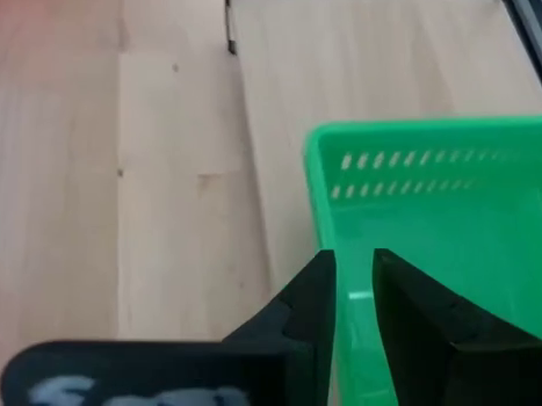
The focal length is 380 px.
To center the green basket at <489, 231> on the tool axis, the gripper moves 7.8 cm to the right and 2.6 cm down.
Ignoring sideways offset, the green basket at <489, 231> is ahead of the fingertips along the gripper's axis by 7.7 cm.
